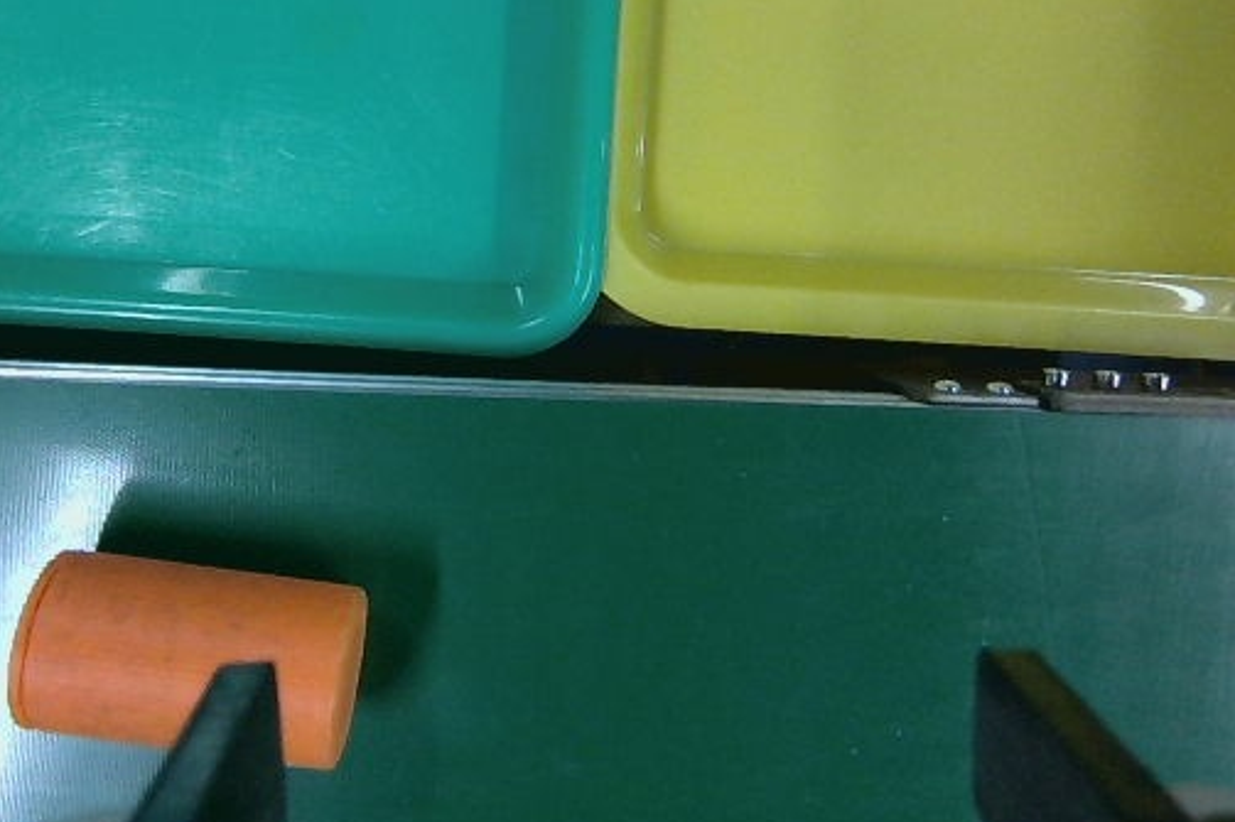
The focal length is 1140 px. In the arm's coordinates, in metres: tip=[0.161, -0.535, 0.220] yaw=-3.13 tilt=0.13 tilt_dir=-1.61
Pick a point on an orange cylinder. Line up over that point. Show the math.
Orange cylinder: pixel (123, 639)
Going straight down, the gripper lands at: (578, 489)
Error right in the image ≈ -0.115 m
Error up in the image ≈ -0.029 m
Image right, in the arm's axes = (cos(yaw), sin(yaw)) = (cos(-3.13), sin(-3.13)) = (-1.000, -0.012)
Image up, in the arm's axes = (-sin(yaw), cos(yaw)) = (0.012, -1.000)
Move = error right · image right + error up · image up = -0.115 · (-1.000, -0.012) + (-0.029) · (0.012, -1.000) = (0.115, 0.030) m
Goal = tip + move = (0.161, -0.535) + (0.115, 0.030) = (0.276, -0.505) m
Length of the move = √(0.115² + 0.030²) = 0.119 m
Lined up before the move (within 0.02 m)? 0.119 ≥ 0.02, so no
